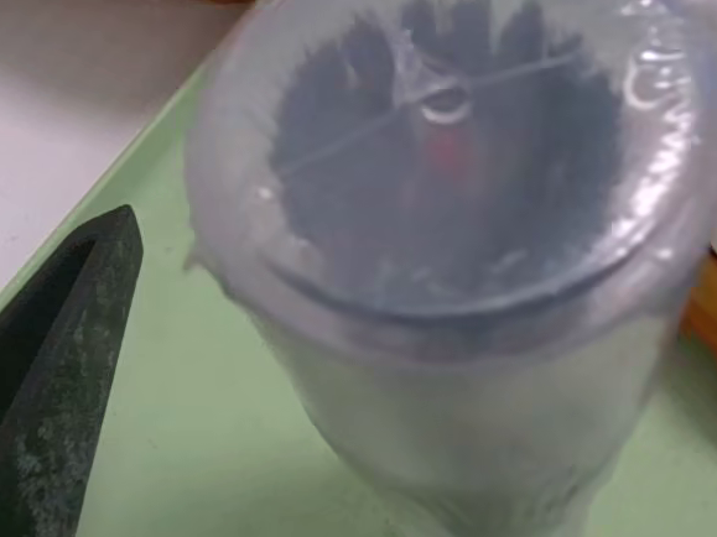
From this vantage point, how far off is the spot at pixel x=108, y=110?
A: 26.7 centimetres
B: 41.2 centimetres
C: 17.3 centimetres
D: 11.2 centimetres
A

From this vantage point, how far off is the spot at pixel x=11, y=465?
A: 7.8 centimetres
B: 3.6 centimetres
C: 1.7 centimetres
A

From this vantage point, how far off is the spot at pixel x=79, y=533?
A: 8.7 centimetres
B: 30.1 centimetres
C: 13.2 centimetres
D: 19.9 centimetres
D

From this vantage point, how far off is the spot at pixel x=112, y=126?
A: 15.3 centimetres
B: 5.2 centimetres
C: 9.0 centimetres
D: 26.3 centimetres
D

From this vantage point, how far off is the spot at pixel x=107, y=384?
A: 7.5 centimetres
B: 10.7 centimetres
B

